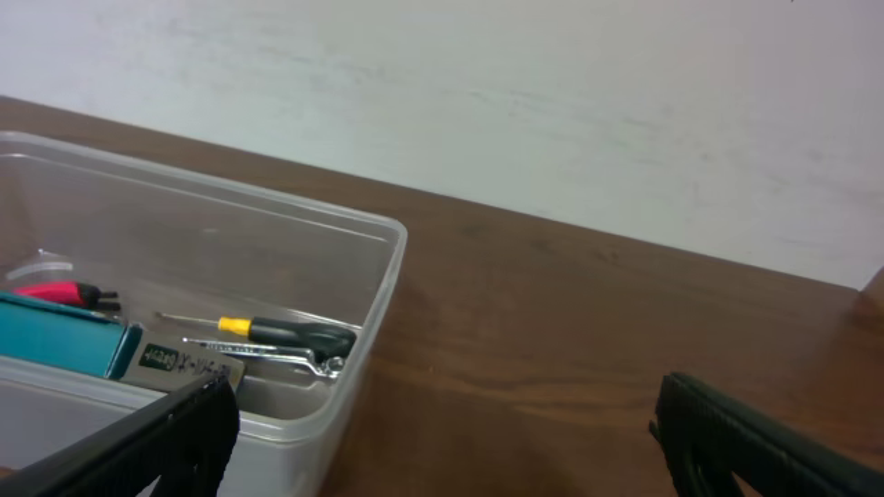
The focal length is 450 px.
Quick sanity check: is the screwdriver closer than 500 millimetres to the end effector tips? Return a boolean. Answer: True
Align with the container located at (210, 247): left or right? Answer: Left
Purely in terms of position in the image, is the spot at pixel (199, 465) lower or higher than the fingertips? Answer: Lower
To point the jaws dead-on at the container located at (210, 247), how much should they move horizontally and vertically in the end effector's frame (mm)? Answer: Left by 178 millimetres and down by 74 millimetres
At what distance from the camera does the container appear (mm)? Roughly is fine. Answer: About 347 millimetres
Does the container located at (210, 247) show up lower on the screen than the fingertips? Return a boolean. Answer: False
